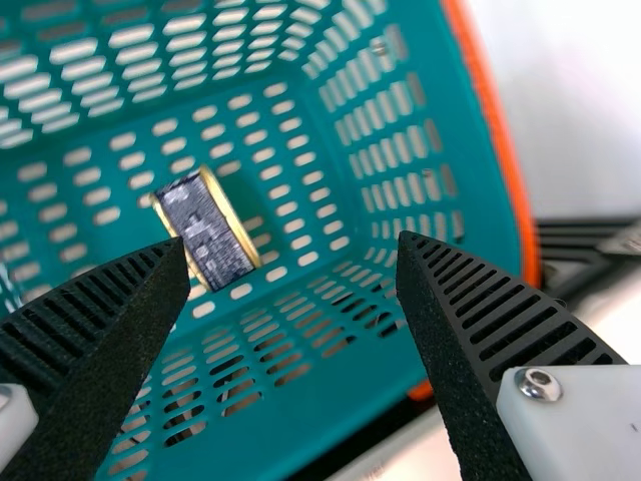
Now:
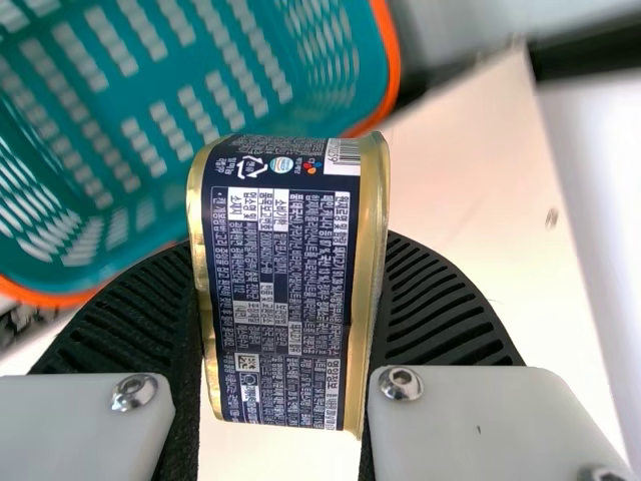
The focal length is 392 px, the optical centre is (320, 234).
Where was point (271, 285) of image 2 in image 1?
moved
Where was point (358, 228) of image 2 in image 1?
moved
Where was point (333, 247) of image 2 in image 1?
moved
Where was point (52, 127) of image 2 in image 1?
[33, 264]
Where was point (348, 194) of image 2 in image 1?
moved
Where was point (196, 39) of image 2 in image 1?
[241, 168]
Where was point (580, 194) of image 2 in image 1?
out of view
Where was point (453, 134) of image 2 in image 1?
[632, 358]
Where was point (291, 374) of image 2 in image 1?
moved
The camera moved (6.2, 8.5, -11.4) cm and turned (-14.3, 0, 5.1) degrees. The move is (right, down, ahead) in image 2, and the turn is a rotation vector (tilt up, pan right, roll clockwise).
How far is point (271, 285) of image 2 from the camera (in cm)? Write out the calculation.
Match in image 1: it moved, so can't triangulate
Depth ≈ 10.0 cm
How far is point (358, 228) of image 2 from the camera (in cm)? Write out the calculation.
Match in image 1: it moved, so can't triangulate
Depth ≈ 9.3 cm
